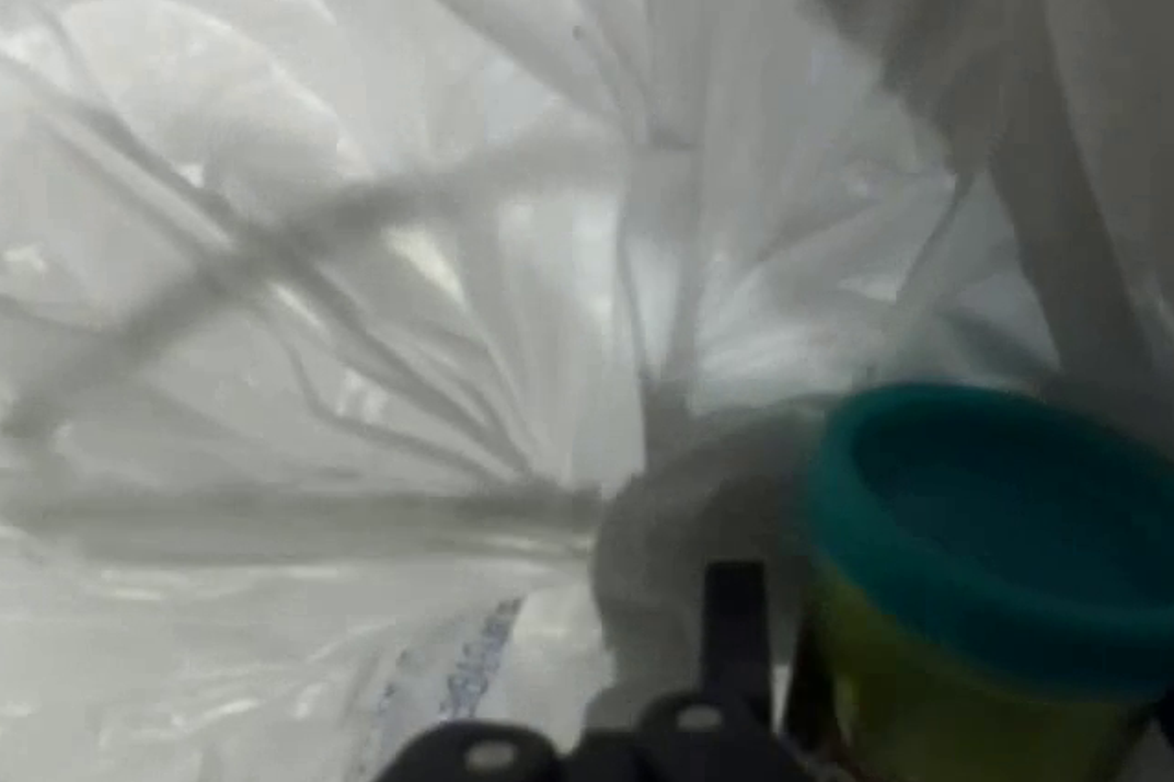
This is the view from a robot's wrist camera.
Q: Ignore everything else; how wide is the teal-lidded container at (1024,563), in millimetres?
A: The teal-lidded container at (1024,563): about 43 millimetres.
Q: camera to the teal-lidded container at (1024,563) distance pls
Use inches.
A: Estimated at 5.9 inches.
